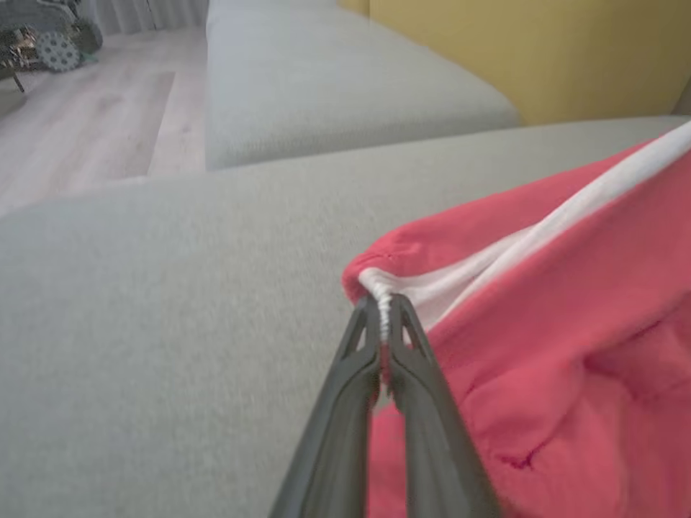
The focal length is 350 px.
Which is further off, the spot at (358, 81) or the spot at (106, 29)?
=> The spot at (106, 29)
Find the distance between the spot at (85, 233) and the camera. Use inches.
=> 12.5 in
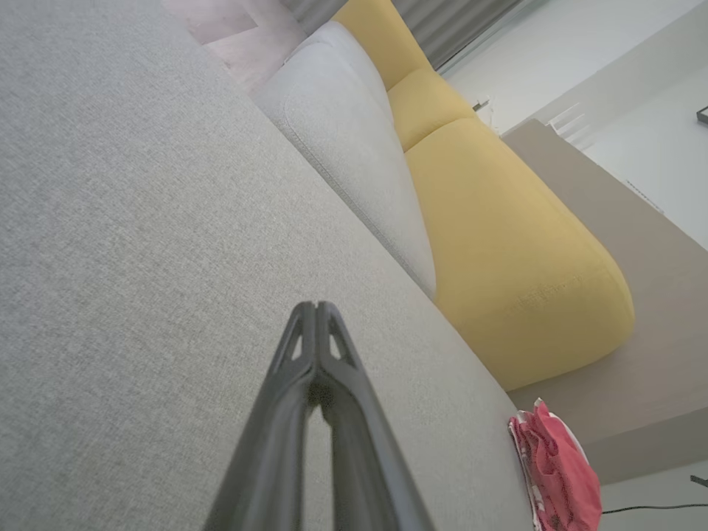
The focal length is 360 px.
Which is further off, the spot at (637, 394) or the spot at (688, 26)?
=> The spot at (688, 26)
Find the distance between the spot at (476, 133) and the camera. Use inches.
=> 56.5 in
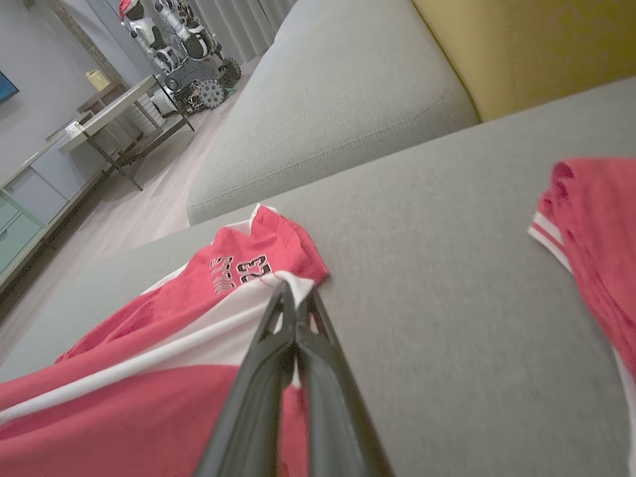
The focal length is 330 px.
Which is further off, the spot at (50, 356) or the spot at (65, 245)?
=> The spot at (65, 245)
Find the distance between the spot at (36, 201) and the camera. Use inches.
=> 75.9 in
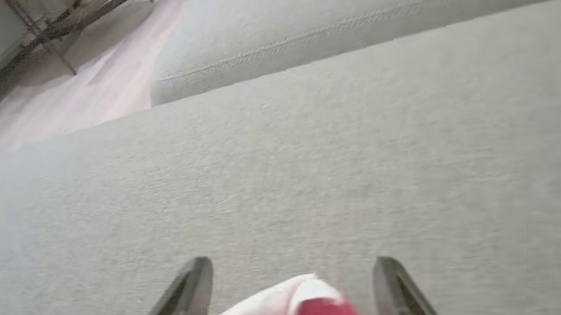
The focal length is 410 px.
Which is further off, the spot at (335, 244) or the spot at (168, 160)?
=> The spot at (168, 160)
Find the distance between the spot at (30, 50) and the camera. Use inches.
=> 108.6 in
